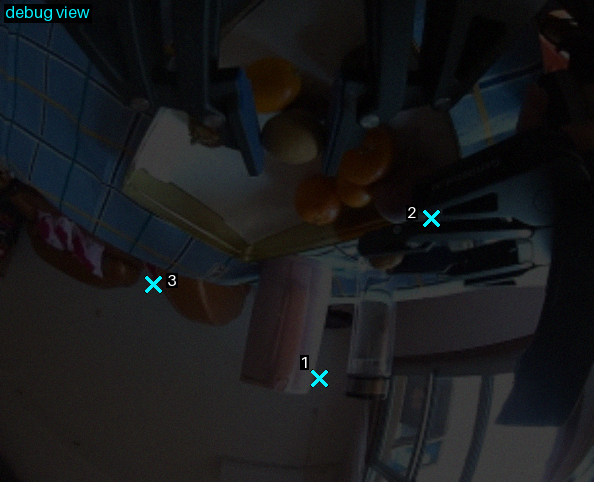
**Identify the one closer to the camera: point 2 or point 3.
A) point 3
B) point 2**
B)

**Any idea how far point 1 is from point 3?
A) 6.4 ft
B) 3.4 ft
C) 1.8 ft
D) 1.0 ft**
A)

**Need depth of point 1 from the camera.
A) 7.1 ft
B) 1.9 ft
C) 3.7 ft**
A)

